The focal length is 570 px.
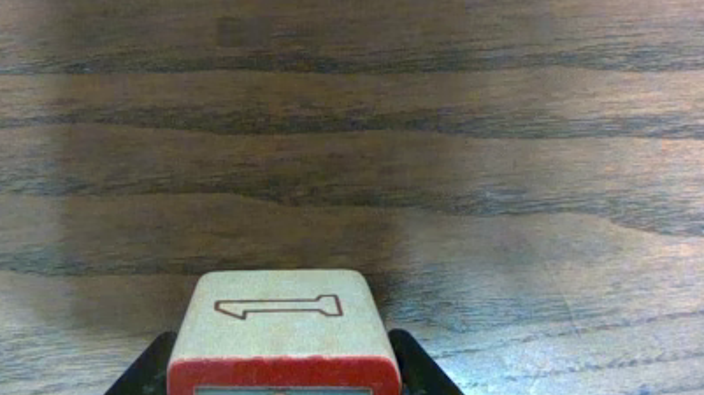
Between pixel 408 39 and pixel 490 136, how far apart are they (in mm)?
21

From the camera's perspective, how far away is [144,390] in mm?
73

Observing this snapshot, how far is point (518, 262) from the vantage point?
10.5 cm

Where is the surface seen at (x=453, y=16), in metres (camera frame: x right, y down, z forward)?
(0.016, -0.029, 0.093)

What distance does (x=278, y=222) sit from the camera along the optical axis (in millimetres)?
97

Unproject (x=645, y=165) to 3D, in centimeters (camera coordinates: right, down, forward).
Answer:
(4.9, -0.6, 10.4)

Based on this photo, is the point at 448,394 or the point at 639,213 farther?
the point at 639,213

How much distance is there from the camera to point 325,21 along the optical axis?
90 mm

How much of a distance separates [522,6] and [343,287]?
0.053m

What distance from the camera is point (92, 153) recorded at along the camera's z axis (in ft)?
0.294

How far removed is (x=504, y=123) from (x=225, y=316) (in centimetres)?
5.5

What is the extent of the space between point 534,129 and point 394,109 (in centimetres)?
2.4

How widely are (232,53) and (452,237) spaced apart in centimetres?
4.9

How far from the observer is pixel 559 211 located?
103 millimetres

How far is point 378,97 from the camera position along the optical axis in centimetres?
9.4

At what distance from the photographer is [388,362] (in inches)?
2.88

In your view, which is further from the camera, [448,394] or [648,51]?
[648,51]

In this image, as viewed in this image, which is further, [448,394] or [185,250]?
[185,250]

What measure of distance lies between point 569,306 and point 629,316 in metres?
0.011

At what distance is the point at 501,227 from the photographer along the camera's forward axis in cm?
10.3

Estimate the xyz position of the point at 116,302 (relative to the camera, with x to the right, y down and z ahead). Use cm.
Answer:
(-4.1, 1.9, 9.6)
